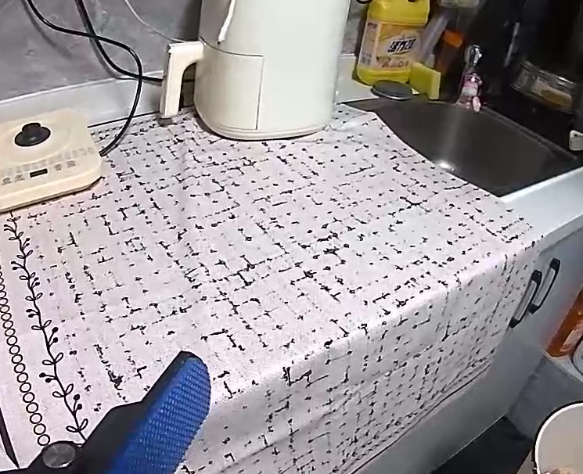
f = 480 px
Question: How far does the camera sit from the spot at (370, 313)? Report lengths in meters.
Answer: 0.447

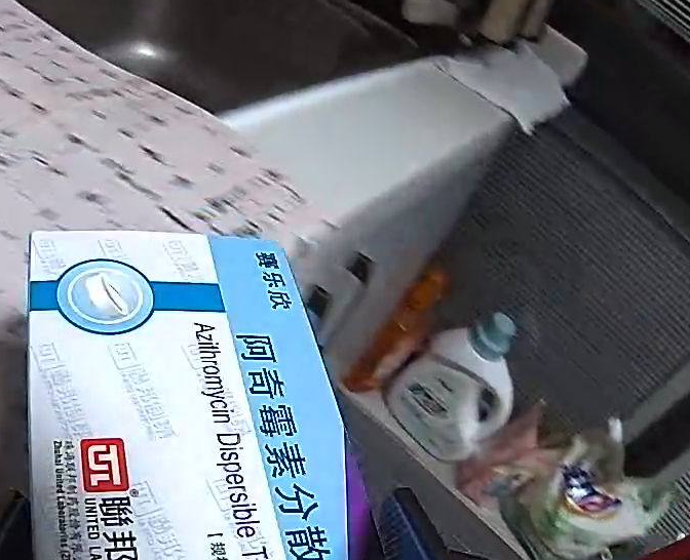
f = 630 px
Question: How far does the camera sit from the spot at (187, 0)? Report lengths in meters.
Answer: 0.628

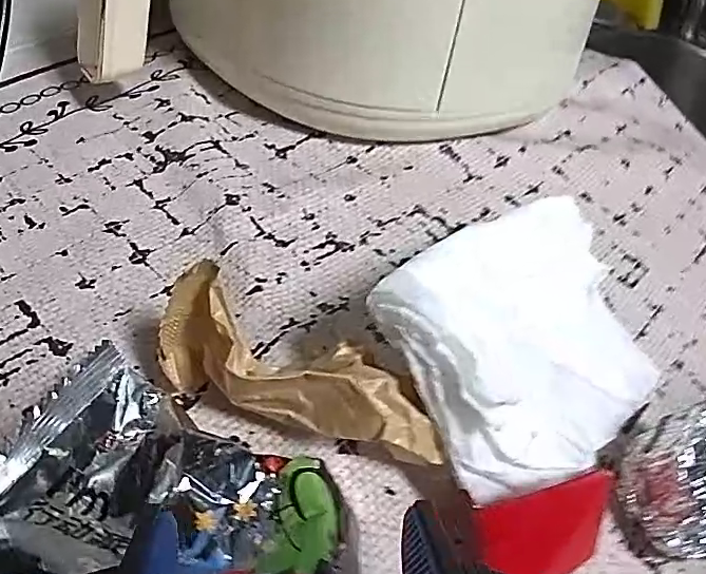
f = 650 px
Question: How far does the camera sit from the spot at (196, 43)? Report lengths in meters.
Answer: 0.310

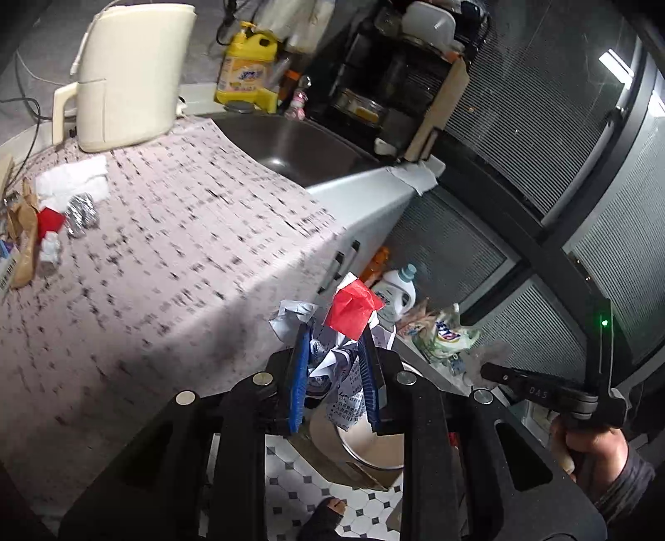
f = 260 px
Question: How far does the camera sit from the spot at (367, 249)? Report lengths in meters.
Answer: 0.688

